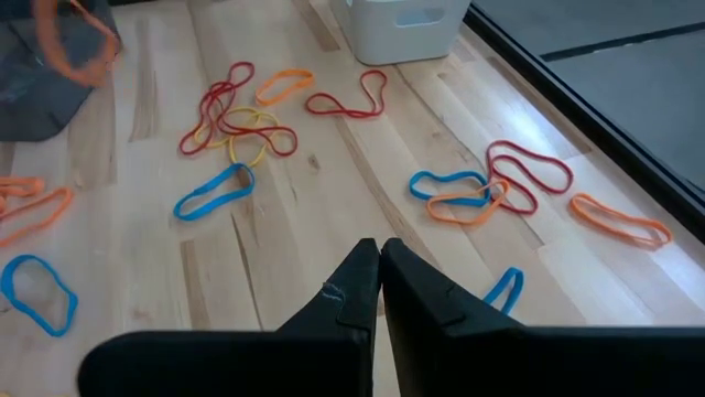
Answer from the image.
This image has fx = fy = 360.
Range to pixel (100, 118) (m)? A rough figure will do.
0.36
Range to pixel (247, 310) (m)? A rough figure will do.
0.25
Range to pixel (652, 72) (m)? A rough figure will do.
1.90
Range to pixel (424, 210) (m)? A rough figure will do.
0.31
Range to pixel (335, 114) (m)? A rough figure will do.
0.38
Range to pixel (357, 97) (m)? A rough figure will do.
0.39
